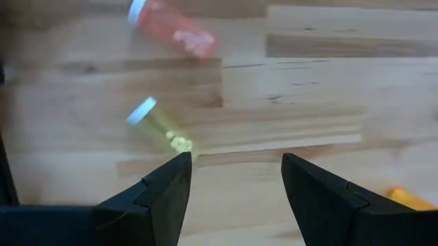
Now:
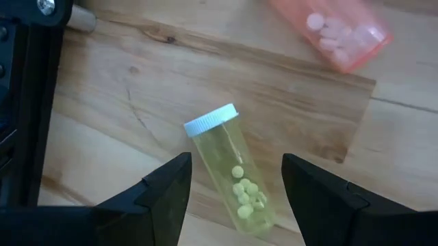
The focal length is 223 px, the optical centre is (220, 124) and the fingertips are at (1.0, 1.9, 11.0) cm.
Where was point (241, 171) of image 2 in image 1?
[171, 133]
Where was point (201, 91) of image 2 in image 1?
[127, 96]
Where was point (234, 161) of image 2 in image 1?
[165, 130]
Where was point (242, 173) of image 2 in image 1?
[172, 134]
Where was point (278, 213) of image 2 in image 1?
[200, 147]
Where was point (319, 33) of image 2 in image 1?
[183, 42]
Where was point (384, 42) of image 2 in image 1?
[215, 39]
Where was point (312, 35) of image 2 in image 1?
[179, 44]
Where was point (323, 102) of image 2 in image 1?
[200, 78]
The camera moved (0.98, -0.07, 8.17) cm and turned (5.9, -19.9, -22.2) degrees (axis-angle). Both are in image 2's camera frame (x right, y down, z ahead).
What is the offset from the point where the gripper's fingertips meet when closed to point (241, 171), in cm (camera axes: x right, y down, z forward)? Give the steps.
Same point in image 1: (171, 133)
Lens distortion: small
Corrected for the turn = (171, 133) rotated by (-5.9, 19.9, 22.2) degrees = (243, 151)
Parallax in y = 151 - 171 = -20 px
Pixels from centre = 151 - 124 = 27 px
Depth = (focal length · move down - pixels from centre · move ahead) / parallax = (223 · (-0.07) - 27 · 8.17) / (-20) = (-15.61 - 220.59) / (-20) = -236.2 / (-20) = 11.8 cm
Right of the camera = (x - centre x) · depth / focal length = (241 - 220) · 11.8 / 223 = 1.1 cm
Down from the camera = (y - centre y) · depth / focal length = (171 - 124) · 11.8 / 223 = 2.5 cm
Offset = (right, down, depth) - fingertips = (1.1, 2.5, 11.8) - (1.0, 1.9, 11.0) = (0.1, 0.6, 0.8) cm
If I closed now, would that point be between the fingertips? maybe
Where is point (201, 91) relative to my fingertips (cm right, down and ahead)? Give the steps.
Same point in image 1: (127, 96)
Lens distortion: small, but the shift is too small to rely on once the turn is undone
Depth by eye ≈ 12.8 cm
Right of the camera = (x - centre x) · depth / focal length = (201 - 220) · 12.8 / 223 = -1.1 cm
Down from the camera = (y - centre y) · depth / focal length = (91 - 124) · 12.8 / 223 = -1.9 cm
Offset = (right, down, depth) - fingertips = (-1.1, -1.9, 12.8) - (1.0, 1.9, 11.0) = (-2.1, -3.8, 1.8) cm
If I closed now, would that point be between the fingertips? no
